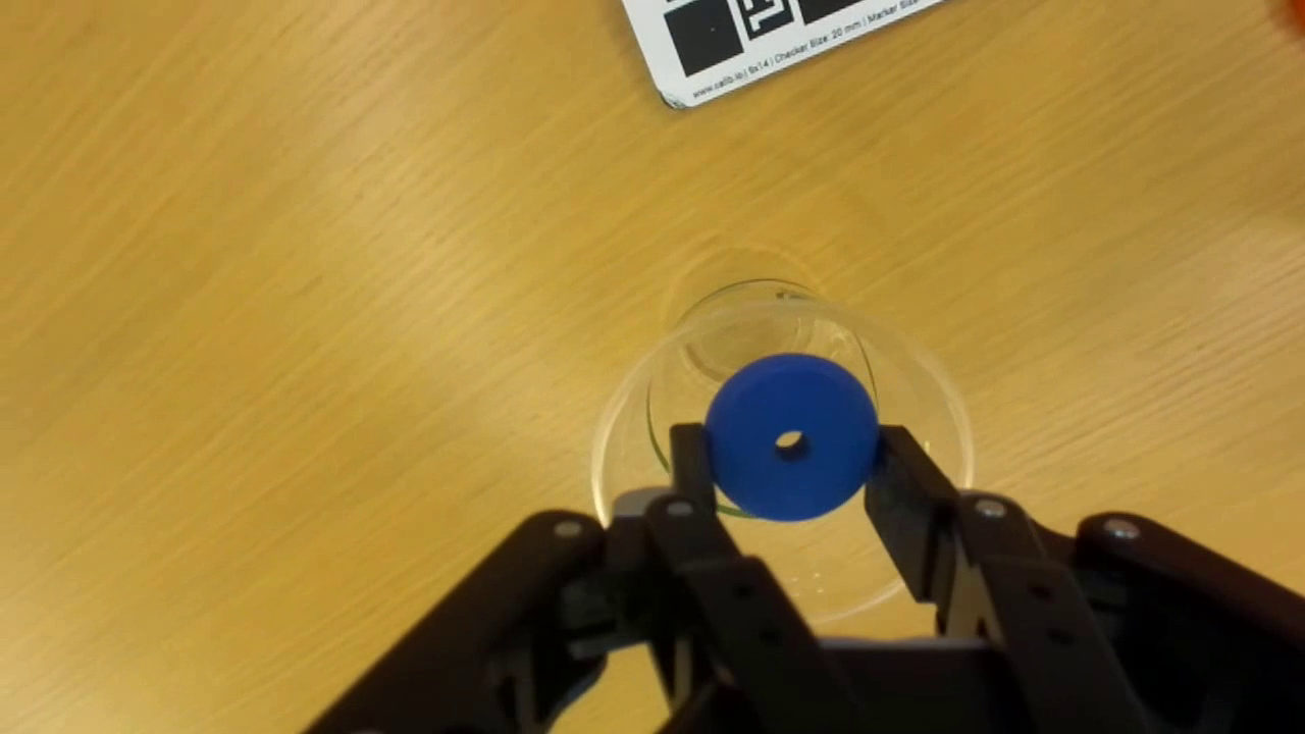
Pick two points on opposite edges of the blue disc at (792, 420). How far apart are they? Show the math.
Actual size ~ 3.7 cm
Endpoints: (792, 354), (792, 520)
Size in pixels = 520 - 354 = 166 px
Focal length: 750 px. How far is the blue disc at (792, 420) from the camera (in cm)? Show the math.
Distance from the camera = focal length * actual size / size in pixels = 750 * 3.7 / 166 = 16.7 cm
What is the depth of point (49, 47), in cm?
25.6
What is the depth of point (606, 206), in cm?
26.8
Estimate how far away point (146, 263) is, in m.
0.286
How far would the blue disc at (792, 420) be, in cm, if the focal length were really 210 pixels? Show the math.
Distance from the camera = focal length * actual size / size in pixels = 210 * 3.7 / 166 = 4.7 cm
